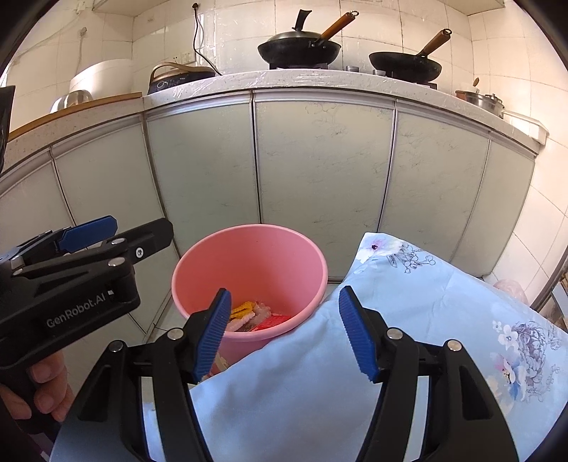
Q: What distance is the flowered cloth at (408, 320) from the camera at, in cm? Tell me briefly.
A: The range from the camera to the flowered cloth at (408, 320) is 22.6 cm.
Q: What is the Euclidean distance between pixel (199, 224) and the flowered cloth at (408, 320), in cm? Tell me briefly.
A: The Euclidean distance from pixel (199, 224) to the flowered cloth at (408, 320) measures 72.0 cm.
Q: Along the viewing direction, how far away is pixel (244, 162), in cm? Tell me briefly.
A: From the viewpoint of this photo, pixel (244, 162) is 61.1 cm away.
Q: Okay, how far behind pixel (390, 84) does pixel (199, 224) sit, in cm? Tell me briefly.
A: Pixel (199, 224) is farther from the camera than pixel (390, 84) by 33.7 cm.
